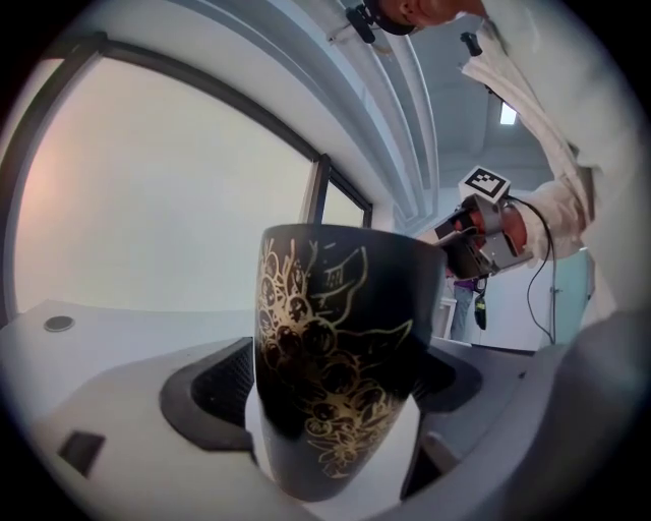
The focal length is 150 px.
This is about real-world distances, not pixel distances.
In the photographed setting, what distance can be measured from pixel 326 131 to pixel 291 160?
0.33 m

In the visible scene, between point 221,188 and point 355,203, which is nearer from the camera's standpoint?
point 221,188

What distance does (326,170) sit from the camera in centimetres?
114.5

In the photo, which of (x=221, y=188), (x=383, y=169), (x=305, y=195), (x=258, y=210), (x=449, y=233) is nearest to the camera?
(x=449, y=233)

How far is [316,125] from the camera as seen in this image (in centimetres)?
85.4

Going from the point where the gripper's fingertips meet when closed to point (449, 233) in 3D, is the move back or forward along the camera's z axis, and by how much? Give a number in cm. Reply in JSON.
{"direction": "forward", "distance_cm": 8.4}

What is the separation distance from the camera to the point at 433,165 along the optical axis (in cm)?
125.3

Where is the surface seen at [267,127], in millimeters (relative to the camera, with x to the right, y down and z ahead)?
(-418, -902, 792)

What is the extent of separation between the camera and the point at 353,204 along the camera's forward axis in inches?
65.28

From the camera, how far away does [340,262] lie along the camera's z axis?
2.71 inches

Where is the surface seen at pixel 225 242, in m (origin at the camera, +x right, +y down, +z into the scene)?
(-0.538, -0.098, 0.702)

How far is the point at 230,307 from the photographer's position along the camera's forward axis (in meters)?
0.72

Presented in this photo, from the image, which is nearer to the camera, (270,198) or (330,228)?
(330,228)

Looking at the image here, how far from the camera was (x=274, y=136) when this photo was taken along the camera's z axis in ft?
2.79

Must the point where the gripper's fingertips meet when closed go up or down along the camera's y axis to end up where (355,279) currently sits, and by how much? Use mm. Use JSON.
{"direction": "up", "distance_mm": 45}

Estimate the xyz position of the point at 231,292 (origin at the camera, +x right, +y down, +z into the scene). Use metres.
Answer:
(-0.523, 0.166, 0.730)

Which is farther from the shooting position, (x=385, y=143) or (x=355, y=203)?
(x=355, y=203)

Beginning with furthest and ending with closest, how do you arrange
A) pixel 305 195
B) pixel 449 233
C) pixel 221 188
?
pixel 305 195 → pixel 221 188 → pixel 449 233

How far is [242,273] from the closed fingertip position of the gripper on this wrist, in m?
0.83

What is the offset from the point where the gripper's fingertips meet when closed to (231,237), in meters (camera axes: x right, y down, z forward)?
(-0.526, -0.181, 0.616)

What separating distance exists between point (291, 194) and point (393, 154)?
42.87 inches

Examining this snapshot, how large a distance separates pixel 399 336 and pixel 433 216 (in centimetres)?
299.2

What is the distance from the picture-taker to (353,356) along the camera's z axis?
6.9 cm

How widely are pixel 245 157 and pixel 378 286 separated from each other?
1.05 m

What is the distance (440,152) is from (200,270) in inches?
133.76

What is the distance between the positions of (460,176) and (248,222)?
3259mm

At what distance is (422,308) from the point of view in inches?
3.01
